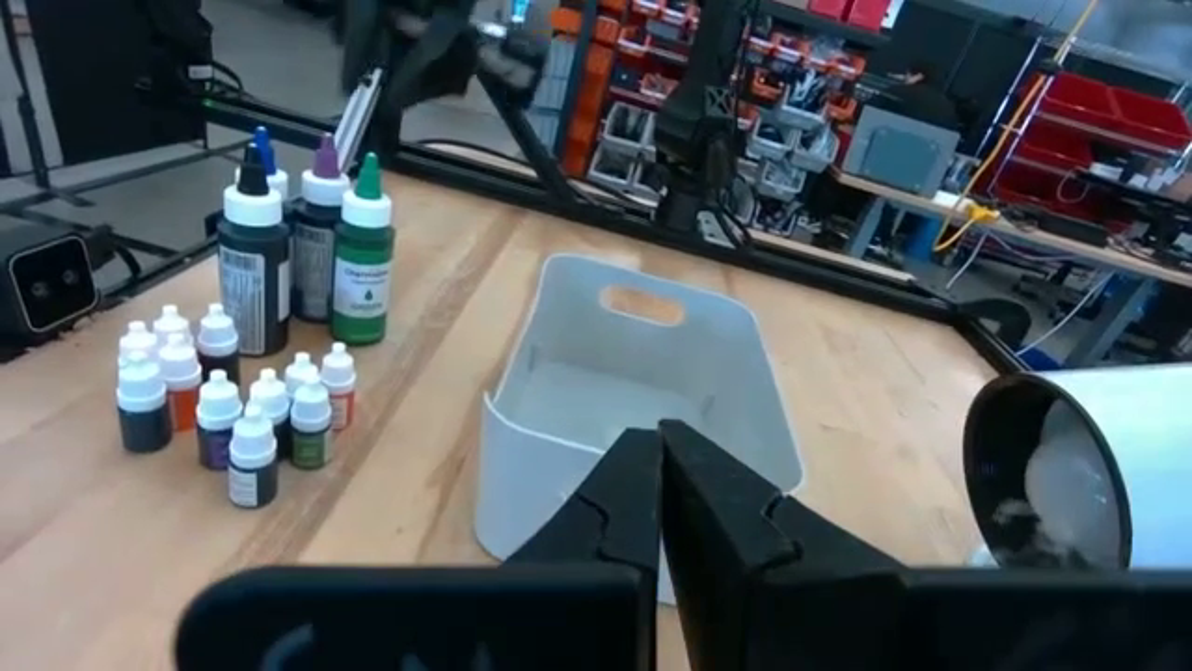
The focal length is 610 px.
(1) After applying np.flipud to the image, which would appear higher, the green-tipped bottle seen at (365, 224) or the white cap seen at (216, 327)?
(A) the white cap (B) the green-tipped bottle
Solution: (A)
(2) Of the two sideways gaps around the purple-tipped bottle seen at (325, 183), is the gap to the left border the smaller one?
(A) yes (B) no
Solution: (A)
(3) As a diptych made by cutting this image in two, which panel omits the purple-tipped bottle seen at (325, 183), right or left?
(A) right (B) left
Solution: (A)
